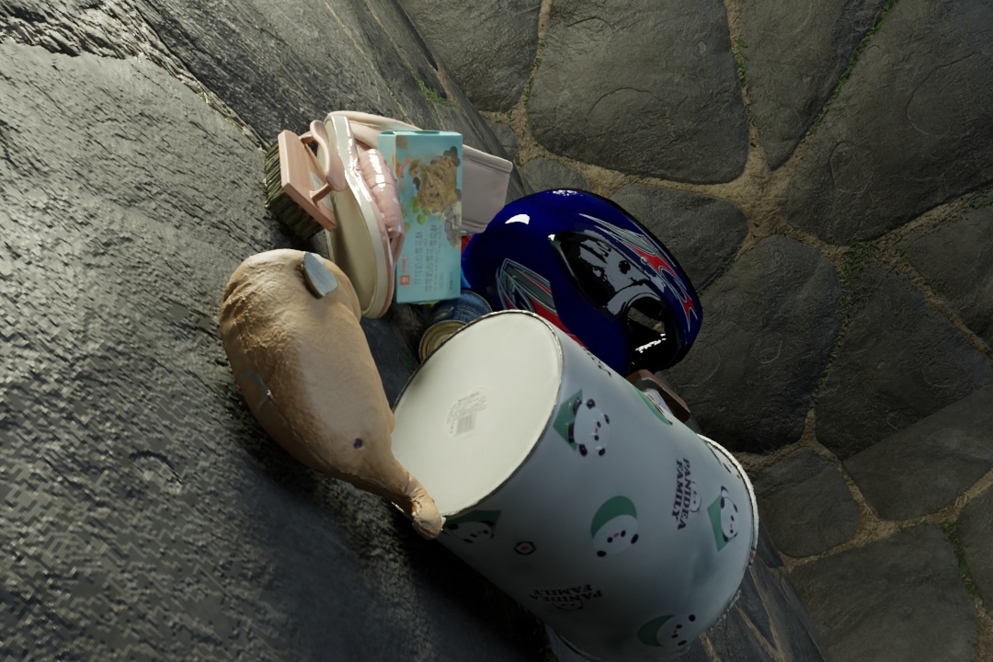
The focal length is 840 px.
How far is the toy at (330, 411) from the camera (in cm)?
57.4
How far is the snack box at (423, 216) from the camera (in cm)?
86.9
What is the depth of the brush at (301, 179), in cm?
80.9
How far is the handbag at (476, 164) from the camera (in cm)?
100.5
